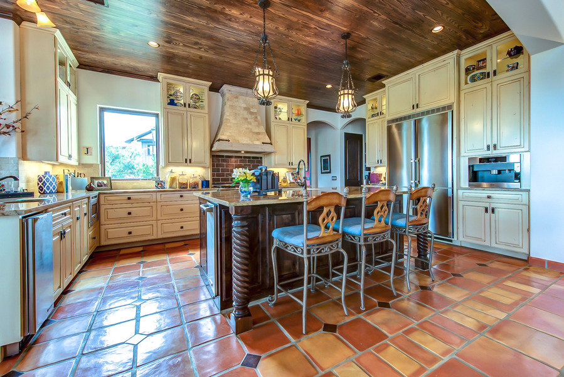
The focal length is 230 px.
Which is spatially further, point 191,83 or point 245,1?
point 191,83

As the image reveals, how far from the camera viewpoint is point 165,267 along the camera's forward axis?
2957 millimetres

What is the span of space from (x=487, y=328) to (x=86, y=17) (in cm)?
492

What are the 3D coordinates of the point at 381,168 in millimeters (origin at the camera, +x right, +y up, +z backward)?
(2313, 458, -5352)

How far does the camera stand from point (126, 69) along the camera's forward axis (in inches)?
159

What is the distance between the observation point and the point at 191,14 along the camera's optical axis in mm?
2670

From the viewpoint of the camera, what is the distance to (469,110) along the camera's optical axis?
11.4 ft

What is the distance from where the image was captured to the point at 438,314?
5.95 ft

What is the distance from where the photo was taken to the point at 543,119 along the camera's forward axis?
109 inches

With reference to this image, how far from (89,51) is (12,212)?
128 inches

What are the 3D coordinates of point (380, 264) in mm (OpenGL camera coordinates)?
(1215, -932, -2846)

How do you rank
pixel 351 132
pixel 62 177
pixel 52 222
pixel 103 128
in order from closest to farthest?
pixel 52 222, pixel 62 177, pixel 103 128, pixel 351 132

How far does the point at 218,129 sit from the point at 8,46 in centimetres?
289

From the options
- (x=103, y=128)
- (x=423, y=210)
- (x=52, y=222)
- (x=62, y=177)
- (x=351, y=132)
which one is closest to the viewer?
(x=52, y=222)

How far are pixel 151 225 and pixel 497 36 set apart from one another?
5.89 meters

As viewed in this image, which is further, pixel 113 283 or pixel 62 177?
pixel 62 177

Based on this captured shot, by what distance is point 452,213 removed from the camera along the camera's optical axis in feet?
11.9

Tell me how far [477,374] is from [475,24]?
3.81 meters

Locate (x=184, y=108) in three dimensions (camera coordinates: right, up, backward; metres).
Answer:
(-1.86, 1.52, -4.39)

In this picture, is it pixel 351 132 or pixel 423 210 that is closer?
pixel 423 210

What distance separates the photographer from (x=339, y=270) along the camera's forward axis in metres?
2.53

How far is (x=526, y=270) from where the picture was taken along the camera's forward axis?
8.79ft

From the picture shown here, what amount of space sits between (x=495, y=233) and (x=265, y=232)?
3.34 meters
